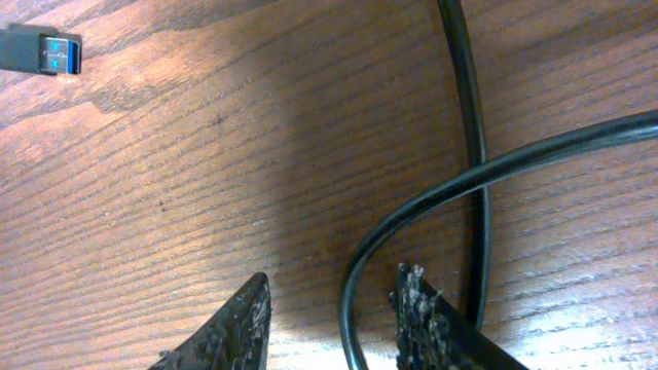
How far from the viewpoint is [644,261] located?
3.15 inches

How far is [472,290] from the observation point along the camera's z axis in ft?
0.299

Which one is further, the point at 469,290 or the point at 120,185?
the point at 120,185

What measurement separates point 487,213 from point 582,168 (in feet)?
0.081

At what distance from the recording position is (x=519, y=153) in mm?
84

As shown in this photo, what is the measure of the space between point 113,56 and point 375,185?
10.6cm

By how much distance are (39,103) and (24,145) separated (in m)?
0.020

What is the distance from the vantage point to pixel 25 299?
0.475 feet

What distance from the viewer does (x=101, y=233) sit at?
0.423 ft

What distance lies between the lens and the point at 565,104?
8.2cm

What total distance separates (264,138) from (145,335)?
9.0 cm

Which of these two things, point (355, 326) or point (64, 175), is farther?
point (64, 175)

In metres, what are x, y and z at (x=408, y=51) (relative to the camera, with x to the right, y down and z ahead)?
(0.023, -0.036, 0.092)

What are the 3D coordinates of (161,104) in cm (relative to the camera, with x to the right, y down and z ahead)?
(-5.7, -2.8, 11.6)

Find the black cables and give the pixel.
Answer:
(348, 297)

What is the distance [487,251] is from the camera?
8.9cm

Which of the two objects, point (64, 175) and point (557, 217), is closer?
point (557, 217)

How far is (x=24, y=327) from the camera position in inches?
5.75
